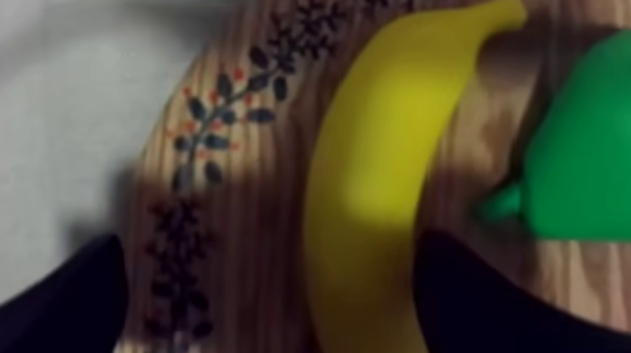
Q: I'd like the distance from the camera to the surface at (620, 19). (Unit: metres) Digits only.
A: 0.16
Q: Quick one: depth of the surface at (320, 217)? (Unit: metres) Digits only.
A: 0.14
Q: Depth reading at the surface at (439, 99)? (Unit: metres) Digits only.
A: 0.13
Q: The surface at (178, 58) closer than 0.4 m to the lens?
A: yes
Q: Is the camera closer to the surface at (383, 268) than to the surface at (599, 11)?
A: yes
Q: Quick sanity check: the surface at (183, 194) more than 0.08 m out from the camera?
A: yes
